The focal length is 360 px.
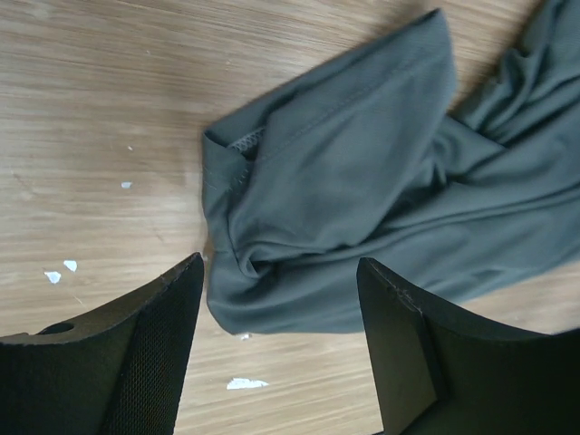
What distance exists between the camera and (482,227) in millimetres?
239

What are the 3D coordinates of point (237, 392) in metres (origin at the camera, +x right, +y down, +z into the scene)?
(-0.042, 0.136, 0.278)

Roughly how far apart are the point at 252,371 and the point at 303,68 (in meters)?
0.217

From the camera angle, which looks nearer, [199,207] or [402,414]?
[402,414]

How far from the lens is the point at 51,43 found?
0.130m

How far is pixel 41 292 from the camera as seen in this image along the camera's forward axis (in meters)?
0.178

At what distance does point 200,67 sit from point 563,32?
19.8 centimetres

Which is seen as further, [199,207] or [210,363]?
[210,363]

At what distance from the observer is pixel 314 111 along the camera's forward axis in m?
0.174

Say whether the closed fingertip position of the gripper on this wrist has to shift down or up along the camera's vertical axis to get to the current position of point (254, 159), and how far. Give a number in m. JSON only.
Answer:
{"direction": "up", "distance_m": 0.048}

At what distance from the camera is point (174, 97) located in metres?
0.155

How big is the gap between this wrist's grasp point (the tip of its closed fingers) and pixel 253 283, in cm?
6.3

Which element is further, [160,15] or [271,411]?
[271,411]

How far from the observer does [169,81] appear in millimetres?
150

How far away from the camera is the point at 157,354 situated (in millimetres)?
95

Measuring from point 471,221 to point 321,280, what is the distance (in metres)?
0.109

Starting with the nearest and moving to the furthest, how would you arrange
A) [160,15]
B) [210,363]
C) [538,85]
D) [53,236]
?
1. [160,15]
2. [53,236]
3. [538,85]
4. [210,363]

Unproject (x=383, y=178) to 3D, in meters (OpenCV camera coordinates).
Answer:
(0.051, -0.022, 0.195)

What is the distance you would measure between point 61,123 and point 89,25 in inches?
1.58

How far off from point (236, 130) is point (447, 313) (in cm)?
12.4

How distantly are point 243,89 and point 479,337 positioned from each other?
0.140 metres

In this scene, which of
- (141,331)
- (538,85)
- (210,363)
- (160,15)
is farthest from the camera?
(210,363)

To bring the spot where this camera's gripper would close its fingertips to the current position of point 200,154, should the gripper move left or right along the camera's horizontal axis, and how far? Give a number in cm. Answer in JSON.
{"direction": "left", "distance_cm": 4.0}

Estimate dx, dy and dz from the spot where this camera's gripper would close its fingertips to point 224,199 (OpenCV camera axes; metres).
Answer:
(-0.031, -0.028, 0.034)

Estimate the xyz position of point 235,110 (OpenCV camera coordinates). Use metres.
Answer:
(-0.026, -0.051, 0.167)

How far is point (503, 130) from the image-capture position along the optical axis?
21.1 cm

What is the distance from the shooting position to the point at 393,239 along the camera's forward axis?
0.714 feet
